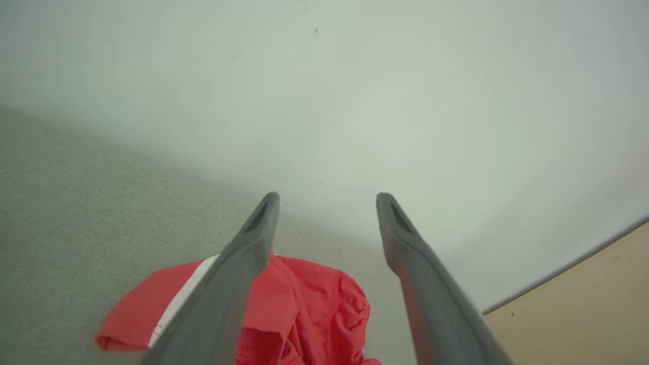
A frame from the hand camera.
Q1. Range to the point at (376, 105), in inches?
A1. Somewhere near 18.0 in.

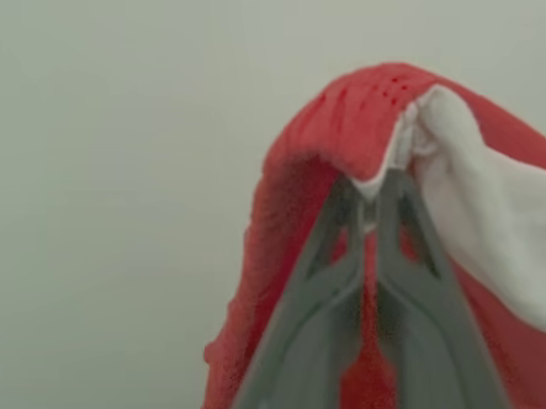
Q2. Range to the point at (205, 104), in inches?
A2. Somewhere near 12.6 in.

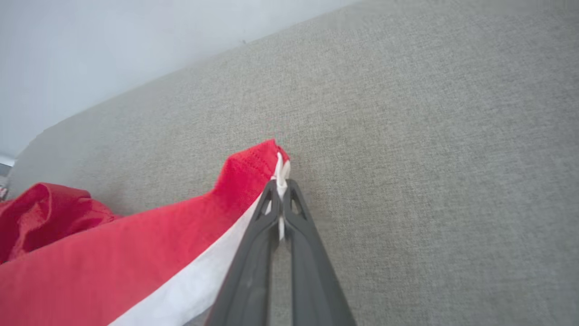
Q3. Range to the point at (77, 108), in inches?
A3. Somewhere near 22.1 in.

